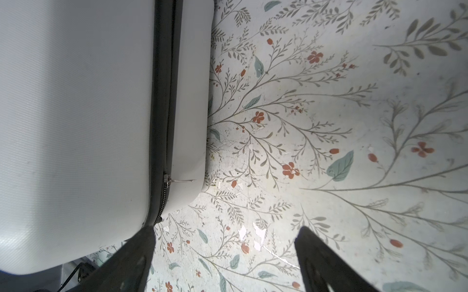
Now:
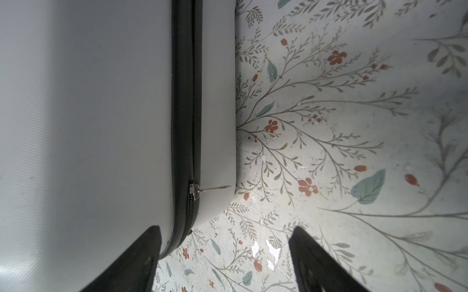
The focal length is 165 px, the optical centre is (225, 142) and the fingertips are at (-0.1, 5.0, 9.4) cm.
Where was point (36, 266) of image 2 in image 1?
[30, 235]
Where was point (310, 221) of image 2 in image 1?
[292, 201]
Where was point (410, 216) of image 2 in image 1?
[372, 188]
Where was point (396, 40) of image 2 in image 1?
[361, 45]
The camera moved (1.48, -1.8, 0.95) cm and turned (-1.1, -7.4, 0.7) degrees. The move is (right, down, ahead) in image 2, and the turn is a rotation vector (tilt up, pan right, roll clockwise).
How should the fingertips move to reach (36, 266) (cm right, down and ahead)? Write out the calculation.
In image 1: (30, 235)
Lens distortion: small
With the camera's turn undone = (30, 235) rotated by (1.1, 7.4, -0.7) degrees = (77, 222)
Disparity in y = 222 - 266 = -44 px
Pixels from centre = 222 - 142 = 80 px
Depth = (focal length * move down - pixels from centre * move ahead) / disparity = (165 * (-1.8) - 80 * 0.95) / (-44) = (-297 - 76) / (-44) = -373 / (-44) = 8.5 cm
Right of the camera: about -9.8 cm
Down from the camera: about 6.1 cm
From the fingertips = (right, down, depth) - fingertips = (-9.8, 6.1, 8.5) - (-0.1, 5.0, 9.4) = (-9.7, 1.1, -0.9) cm
Would the fingertips close on that exact spot? no
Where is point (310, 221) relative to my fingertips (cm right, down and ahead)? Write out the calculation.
In image 1: (292, 201)
Lens distortion: small
With the camera's turn undone = (292, 201) rotated by (1.1, 7.4, -0.7) degrees = (319, 200)
Disparity in y = 200 - 221 = -21 px
Pixels from centre = 200 - 142 = 58 px
Depth = (focal length * move down - pixels from centre * move ahead) / disparity = (165 * (-1.8) - 58 * 0.95) / (-21) = (-297 - 55.1) / (-21) = -352.1 / (-21) = 16.8 cm
Right of the camera: about 8.7 cm
Down from the camera: about 7.6 cm
From the fingertips = (right, down, depth) - fingertips = (8.7, 7.6, 16.8) - (-0.1, 5.0, 9.4) = (8.8, 2.6, 7.4) cm
Would the fingertips close on that exact spot? no
